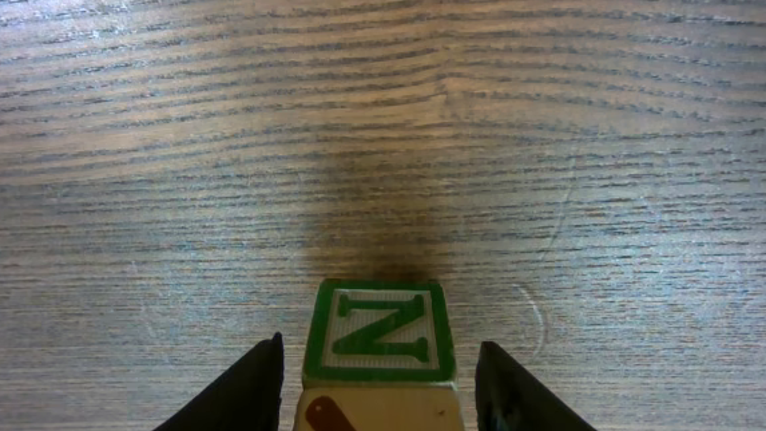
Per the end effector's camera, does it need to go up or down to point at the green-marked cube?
Up.
